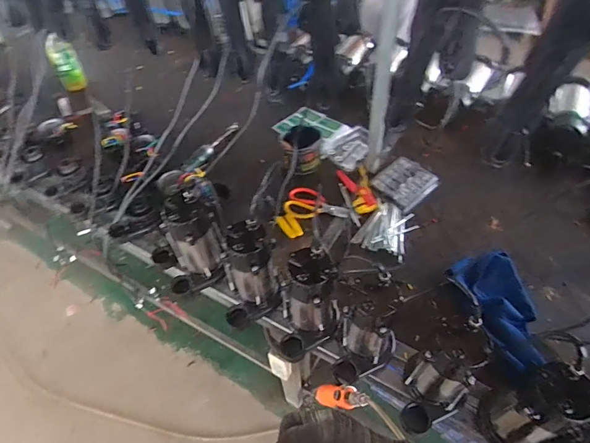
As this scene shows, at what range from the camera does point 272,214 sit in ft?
3.561

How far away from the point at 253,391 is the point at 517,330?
1084 millimetres

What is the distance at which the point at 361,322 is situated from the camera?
70.6 centimetres

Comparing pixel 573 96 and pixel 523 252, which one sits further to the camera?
pixel 573 96

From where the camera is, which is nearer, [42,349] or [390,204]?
[390,204]

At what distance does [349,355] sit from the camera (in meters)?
0.832

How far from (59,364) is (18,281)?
49.2 centimetres

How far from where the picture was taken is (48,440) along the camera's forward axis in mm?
1479

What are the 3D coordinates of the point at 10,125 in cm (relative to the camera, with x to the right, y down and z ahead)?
(-90.8, -30.5, 123.6)

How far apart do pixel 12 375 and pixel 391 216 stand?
1.666 metres

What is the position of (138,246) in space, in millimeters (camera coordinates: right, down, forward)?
(-421, 67, 1043)

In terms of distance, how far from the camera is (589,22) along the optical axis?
1.683 ft

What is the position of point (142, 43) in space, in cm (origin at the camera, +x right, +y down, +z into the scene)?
(-40.4, -47.2, 102.7)

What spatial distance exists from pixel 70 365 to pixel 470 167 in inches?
68.72

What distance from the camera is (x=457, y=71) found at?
1.016m

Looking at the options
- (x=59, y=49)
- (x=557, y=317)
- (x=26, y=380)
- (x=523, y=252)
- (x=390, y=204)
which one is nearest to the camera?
(x=557, y=317)

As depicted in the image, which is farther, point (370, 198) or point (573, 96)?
point (573, 96)

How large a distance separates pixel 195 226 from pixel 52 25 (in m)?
0.761

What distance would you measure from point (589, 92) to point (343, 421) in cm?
134.4

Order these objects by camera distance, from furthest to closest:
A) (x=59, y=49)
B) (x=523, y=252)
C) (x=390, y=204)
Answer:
(x=59, y=49)
(x=390, y=204)
(x=523, y=252)

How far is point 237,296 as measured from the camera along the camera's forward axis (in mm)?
931

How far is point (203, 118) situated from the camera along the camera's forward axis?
1254mm

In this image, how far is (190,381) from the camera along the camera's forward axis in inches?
65.10
